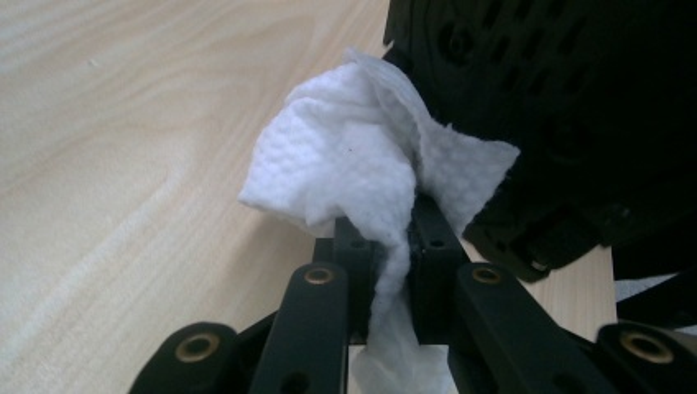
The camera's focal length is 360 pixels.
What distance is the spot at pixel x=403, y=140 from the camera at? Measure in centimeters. Maybe 9.2cm.
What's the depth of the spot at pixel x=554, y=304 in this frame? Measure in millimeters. Maybe 187mm.
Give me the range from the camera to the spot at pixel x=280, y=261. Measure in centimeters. Looks like 13.0cm.
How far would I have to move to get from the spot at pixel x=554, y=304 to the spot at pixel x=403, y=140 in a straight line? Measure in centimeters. I get 15.2cm.
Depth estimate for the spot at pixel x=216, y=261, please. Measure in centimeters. The camera is 12.0cm from the spot at pixel x=216, y=261.
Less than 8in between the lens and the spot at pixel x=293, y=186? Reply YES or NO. YES
